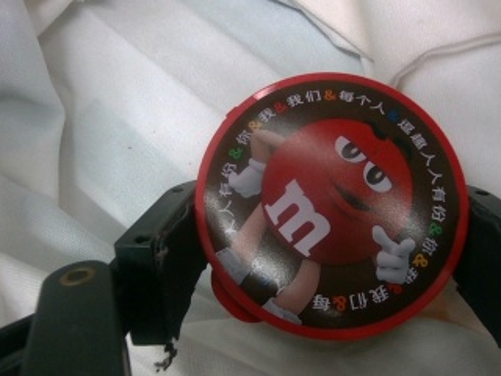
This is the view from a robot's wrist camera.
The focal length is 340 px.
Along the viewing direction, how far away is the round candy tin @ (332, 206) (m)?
0.081 meters
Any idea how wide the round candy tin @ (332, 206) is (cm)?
6.5 centimeters
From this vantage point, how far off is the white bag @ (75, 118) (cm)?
16.5 centimeters
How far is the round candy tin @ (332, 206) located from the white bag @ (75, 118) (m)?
0.147 meters
